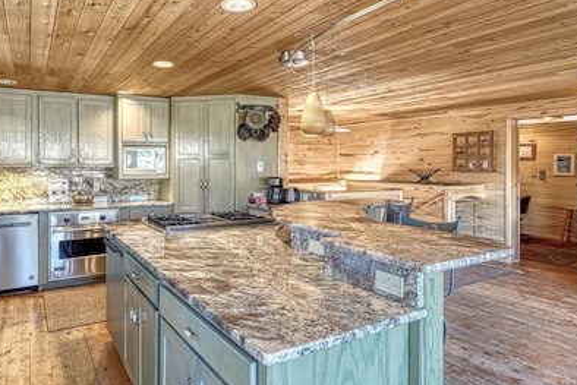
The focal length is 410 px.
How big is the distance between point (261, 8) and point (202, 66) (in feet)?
4.62

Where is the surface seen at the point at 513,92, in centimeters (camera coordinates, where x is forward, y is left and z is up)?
(525, -263, 121)

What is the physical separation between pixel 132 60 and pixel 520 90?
14.2 feet

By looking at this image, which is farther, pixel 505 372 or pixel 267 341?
pixel 505 372

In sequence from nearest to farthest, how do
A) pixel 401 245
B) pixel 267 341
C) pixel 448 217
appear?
pixel 267 341, pixel 401 245, pixel 448 217

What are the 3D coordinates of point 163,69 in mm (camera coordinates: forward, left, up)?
(3556, 1145, 1119)

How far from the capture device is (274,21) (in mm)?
2423

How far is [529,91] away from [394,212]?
7.58 feet

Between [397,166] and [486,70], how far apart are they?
3646mm

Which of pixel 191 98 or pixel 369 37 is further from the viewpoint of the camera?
pixel 191 98

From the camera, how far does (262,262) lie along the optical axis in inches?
79.1

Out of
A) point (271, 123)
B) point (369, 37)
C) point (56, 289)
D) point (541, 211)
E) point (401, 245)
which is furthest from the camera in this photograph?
point (541, 211)

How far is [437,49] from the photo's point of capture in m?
3.20

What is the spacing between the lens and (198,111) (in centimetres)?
498

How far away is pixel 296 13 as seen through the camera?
91.3 inches

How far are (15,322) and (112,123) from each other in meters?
2.52

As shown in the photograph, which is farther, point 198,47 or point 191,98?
point 191,98

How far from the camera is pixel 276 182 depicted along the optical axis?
5075 mm

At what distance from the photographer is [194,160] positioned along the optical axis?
16.4 feet

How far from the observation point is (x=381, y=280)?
1.62 meters

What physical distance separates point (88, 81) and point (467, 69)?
145 inches

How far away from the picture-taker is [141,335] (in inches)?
83.5

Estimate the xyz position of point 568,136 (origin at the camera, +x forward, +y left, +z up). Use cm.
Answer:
(806, -494, 103)
